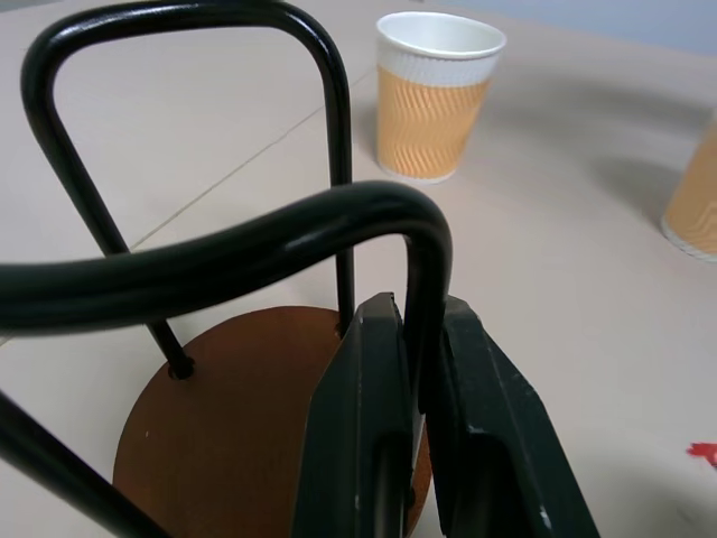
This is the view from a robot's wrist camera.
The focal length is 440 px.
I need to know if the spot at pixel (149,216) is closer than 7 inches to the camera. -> no
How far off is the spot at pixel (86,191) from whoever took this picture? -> The depth is 4 inches.
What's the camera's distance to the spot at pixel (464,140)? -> The spot at pixel (464,140) sits about 11 inches away.
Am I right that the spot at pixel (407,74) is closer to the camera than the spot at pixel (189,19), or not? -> no
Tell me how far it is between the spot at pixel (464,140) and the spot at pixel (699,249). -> Straight line: 6 inches.
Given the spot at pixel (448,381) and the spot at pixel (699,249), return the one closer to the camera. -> The spot at pixel (448,381), I think.
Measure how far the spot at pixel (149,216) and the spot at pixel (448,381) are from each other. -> 9 inches or so.
